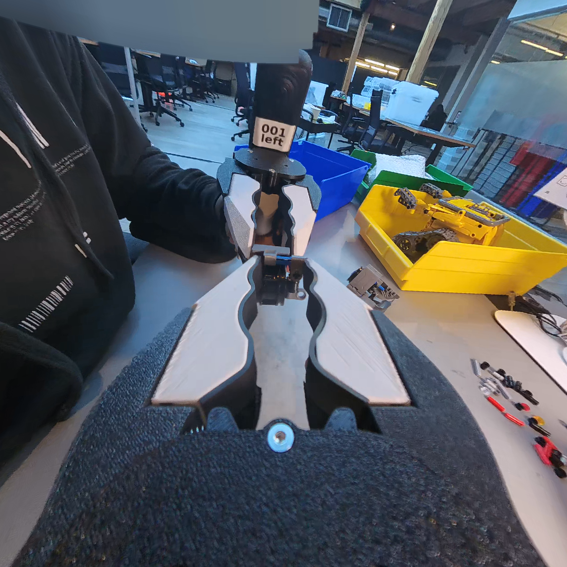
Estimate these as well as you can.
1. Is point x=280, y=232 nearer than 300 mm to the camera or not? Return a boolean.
True
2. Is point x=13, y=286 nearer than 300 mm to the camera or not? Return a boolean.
True
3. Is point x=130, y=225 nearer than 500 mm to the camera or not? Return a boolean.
True
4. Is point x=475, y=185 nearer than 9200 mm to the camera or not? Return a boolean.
True
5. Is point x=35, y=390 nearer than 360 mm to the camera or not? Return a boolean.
True
